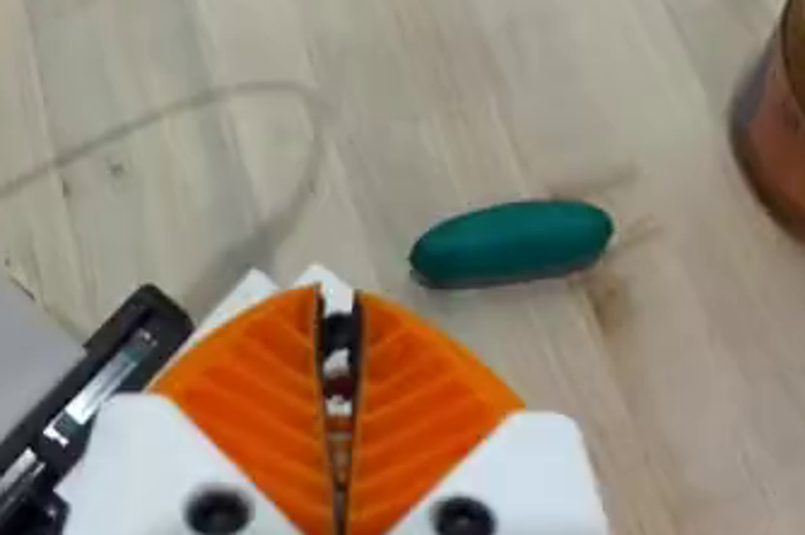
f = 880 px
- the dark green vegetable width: 3.8 centimetres
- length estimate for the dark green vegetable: 9.2 centimetres
